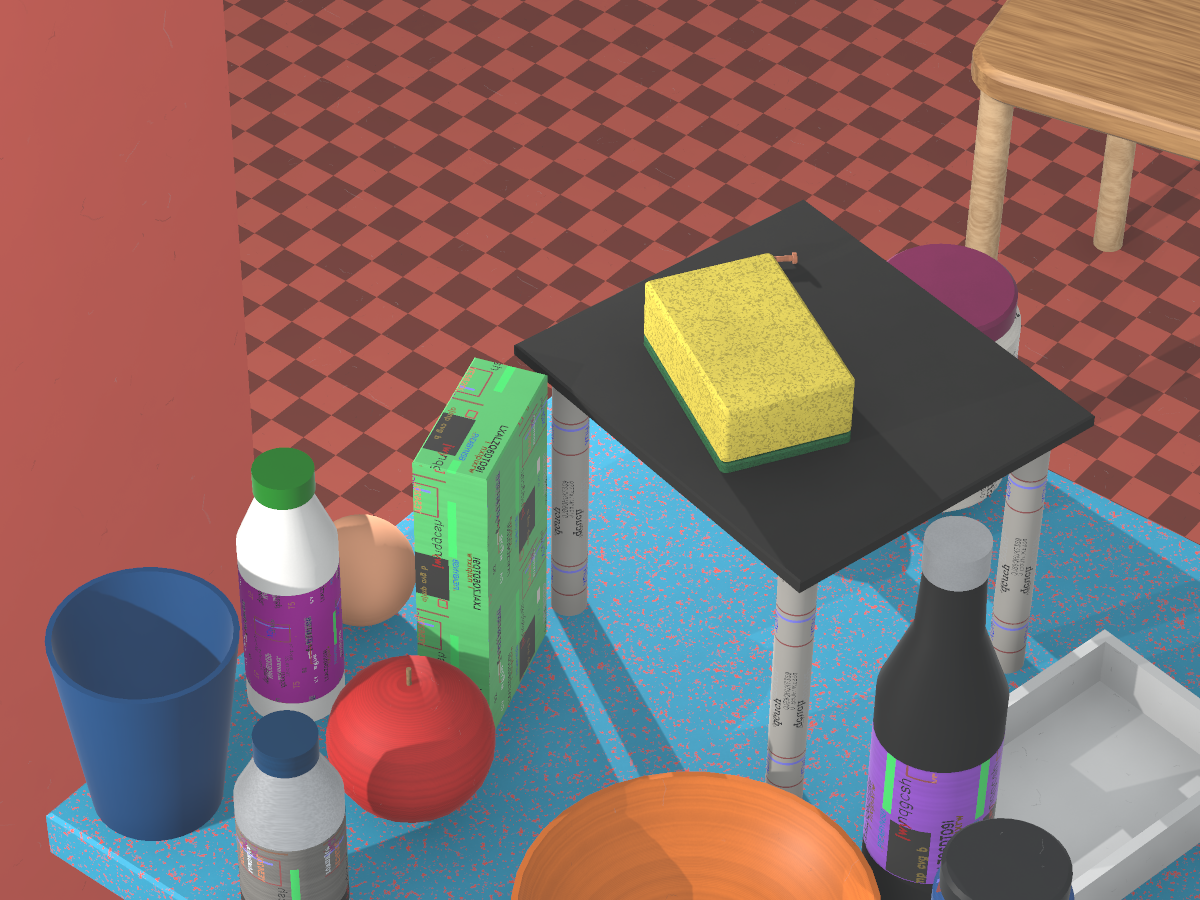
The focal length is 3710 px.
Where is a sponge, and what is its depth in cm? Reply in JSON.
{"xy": [748, 362], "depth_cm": 172.9}
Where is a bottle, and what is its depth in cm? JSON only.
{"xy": [290, 815], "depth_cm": 167.1}
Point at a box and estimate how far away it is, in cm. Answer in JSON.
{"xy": [484, 529], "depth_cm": 173.9}
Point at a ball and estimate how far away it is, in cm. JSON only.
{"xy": [373, 569], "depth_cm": 185.7}
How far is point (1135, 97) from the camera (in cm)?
295.8
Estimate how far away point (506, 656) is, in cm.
182.7
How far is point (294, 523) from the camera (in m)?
1.765
